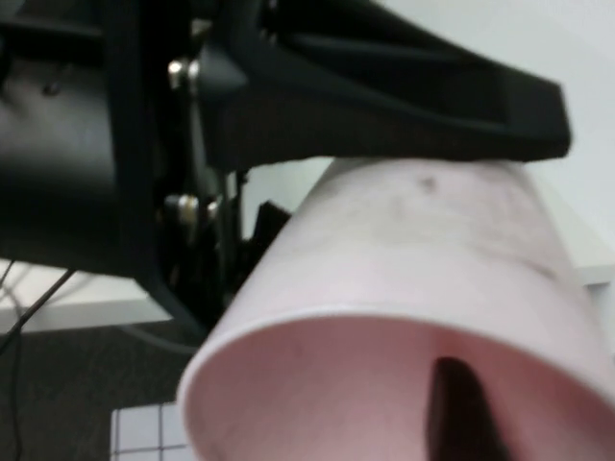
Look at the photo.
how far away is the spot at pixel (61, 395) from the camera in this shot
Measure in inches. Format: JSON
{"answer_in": 58.2}
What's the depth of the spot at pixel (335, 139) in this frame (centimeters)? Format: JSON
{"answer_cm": 11.8}
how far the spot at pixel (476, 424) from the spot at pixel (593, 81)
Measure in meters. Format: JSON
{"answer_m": 0.560}
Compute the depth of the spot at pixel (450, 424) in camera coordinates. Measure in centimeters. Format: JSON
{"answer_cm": 8.6}
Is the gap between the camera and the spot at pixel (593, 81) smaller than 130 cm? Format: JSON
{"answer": true}
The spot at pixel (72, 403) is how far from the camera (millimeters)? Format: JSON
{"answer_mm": 1465}
